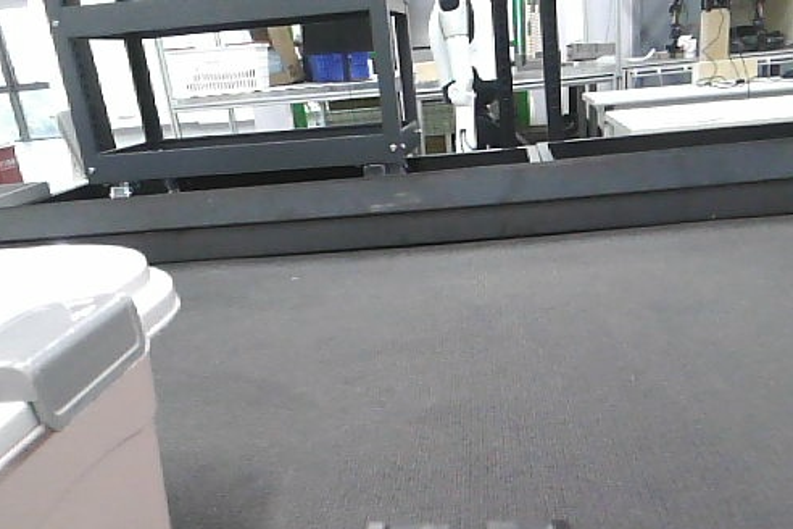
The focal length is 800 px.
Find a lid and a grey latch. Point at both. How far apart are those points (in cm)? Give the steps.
Lid: at (47, 323), depth ≈ 25.2 cm
Grey latch: at (50, 358), depth ≈ 23.3 cm
Gap across the image ≈ 1.5 cm
Depth gap = 25.2 − 23.3 = 1.9 cm
Total distance = √(gap across the image² + depth gap²) = √(1.5² + 1.9²) = 2.4 cm
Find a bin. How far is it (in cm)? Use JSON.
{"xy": [58, 524], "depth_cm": 25.5}
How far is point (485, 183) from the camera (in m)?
0.909
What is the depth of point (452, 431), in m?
0.501
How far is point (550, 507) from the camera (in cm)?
40.5
